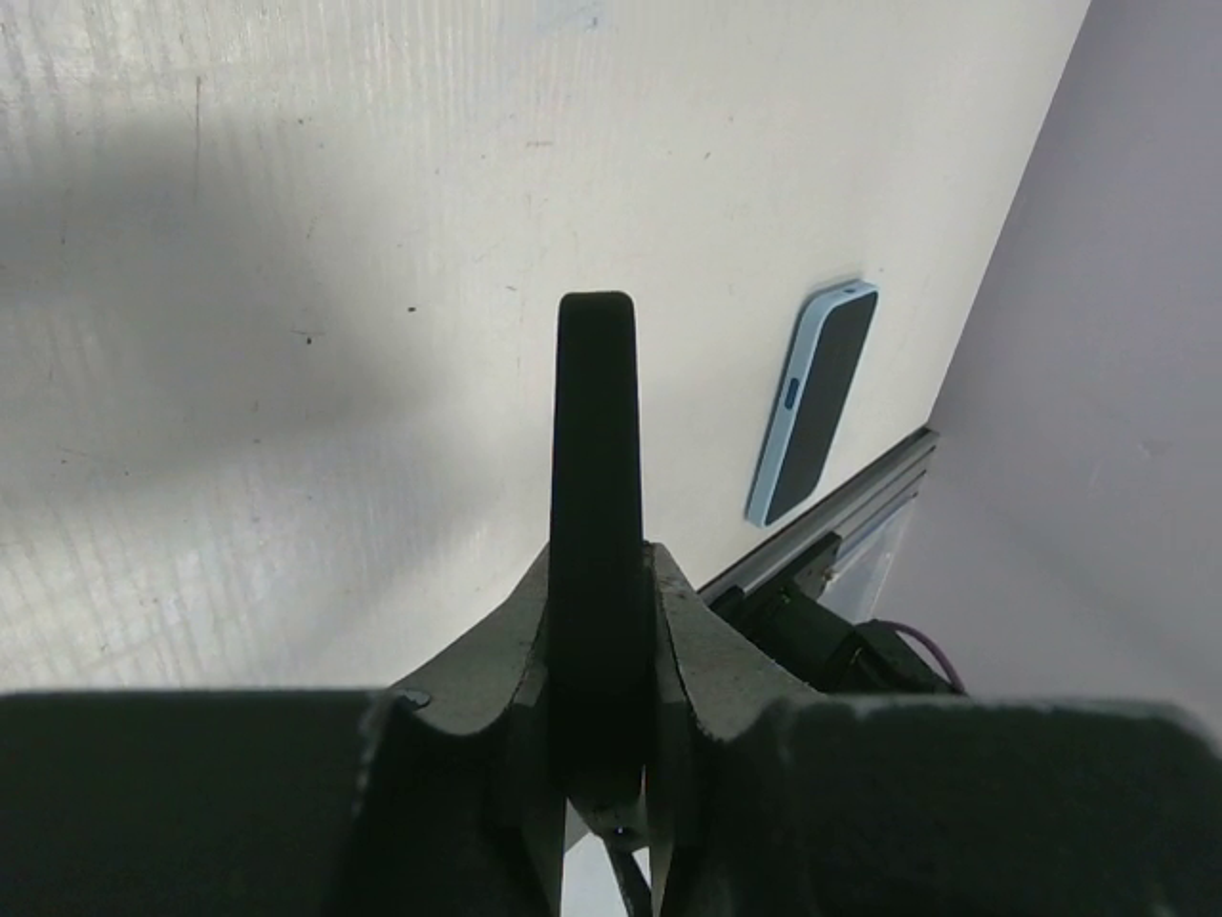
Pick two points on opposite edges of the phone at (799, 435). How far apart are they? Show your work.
True size ≈ 14.9 cm
Edges: (772, 521), (847, 283)
Apparent size = √((847 - 772)² + (521 - 283)²) = 250 px
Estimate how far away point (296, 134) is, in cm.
16.7
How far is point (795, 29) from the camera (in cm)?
27.9
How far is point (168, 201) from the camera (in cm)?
15.4
